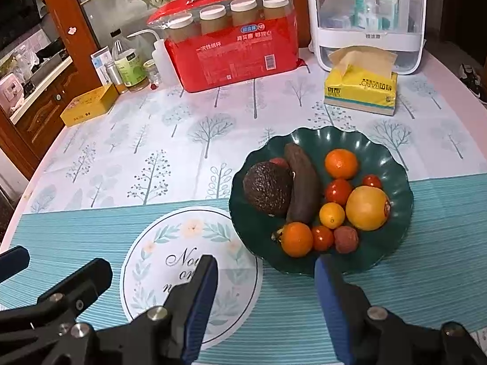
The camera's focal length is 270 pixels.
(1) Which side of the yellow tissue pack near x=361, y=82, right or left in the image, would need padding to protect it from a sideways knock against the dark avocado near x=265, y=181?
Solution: left
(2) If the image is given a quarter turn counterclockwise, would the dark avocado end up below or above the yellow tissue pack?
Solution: below
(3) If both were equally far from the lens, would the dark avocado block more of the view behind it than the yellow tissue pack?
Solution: no
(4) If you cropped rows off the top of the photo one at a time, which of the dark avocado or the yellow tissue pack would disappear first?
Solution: the yellow tissue pack
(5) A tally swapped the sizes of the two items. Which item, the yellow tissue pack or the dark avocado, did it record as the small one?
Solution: the yellow tissue pack
